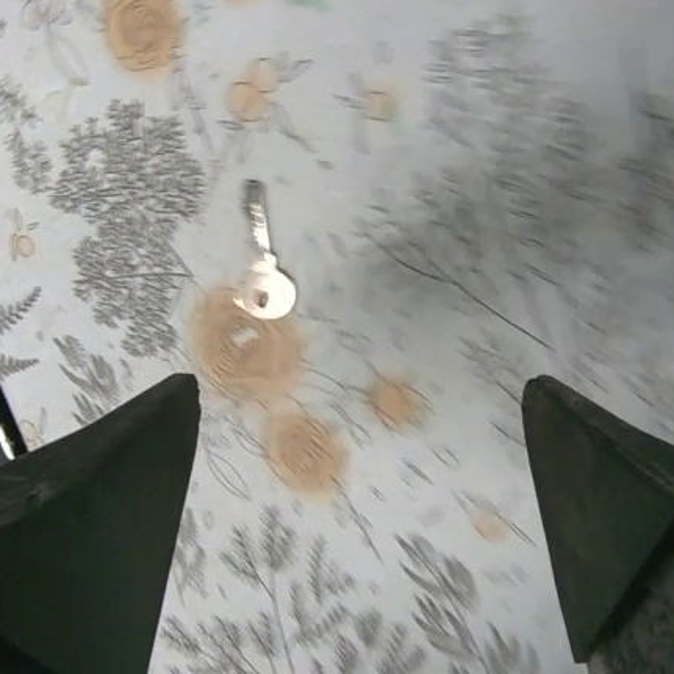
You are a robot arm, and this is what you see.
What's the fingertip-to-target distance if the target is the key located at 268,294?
7.8 centimetres
